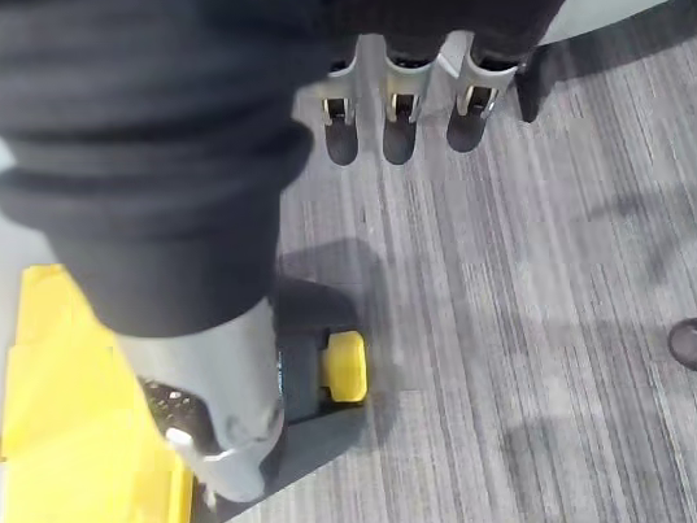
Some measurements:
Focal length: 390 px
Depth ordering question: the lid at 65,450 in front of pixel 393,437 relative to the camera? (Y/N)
Y
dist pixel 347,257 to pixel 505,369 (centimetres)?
about 35.1 cm
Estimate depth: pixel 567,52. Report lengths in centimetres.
about 62.4 cm
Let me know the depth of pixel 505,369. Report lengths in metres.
about 0.591 m
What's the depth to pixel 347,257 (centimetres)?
about 78.3 cm
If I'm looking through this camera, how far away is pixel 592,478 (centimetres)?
about 51.5 cm
